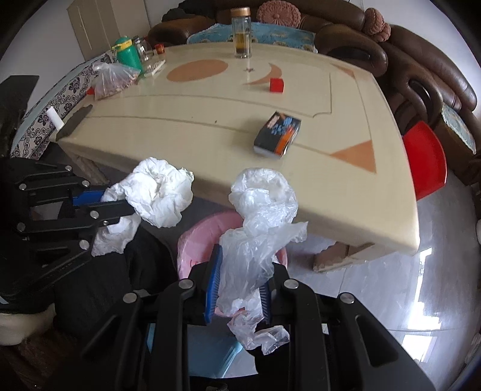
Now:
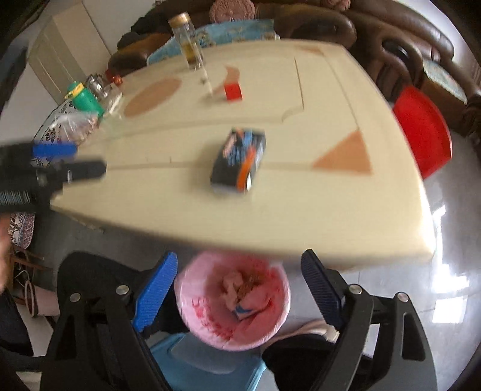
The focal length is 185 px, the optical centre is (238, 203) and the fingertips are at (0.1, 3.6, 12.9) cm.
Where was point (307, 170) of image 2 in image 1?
[327, 156]
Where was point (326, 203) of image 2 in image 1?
[338, 182]
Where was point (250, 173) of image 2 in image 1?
[287, 145]
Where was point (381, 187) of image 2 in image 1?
[381, 184]
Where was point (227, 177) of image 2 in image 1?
[268, 143]
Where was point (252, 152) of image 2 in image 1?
[291, 130]
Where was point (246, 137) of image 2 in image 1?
[287, 120]
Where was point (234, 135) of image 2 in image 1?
[277, 116]
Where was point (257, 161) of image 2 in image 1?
[292, 138]
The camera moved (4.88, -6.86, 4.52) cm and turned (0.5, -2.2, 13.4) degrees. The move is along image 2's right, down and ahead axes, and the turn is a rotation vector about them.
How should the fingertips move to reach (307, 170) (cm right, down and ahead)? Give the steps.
Same point in image 1: (327, 156)
Lens distortion: too large to triangulate
Depth ≈ 23.9 cm
Right of the camera ≈ 9.5 cm
Down from the camera ≈ -4.5 cm
Offset = (right, down, depth) − fingertips = (9.5, -4.5, 23.9) − (0.1, 3.6, 12.9) = (9.4, -8.1, 11.0) cm
If I closed now, would that point be between the fingertips? no
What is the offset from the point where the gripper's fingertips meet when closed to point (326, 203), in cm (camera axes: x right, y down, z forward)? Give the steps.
Same point in image 1: (338, 182)
Lens distortion: too large to triangulate
Depth ≈ 21.5 cm
Right of the camera ≈ 11.1 cm
Down from the camera ≈ 0.1 cm
Offset = (right, down, depth) − fingertips = (11.1, 0.1, 21.5) − (0.1, 3.6, 12.9) = (11.0, -3.5, 8.6) cm
If I closed now, would that point be between the fingertips? no
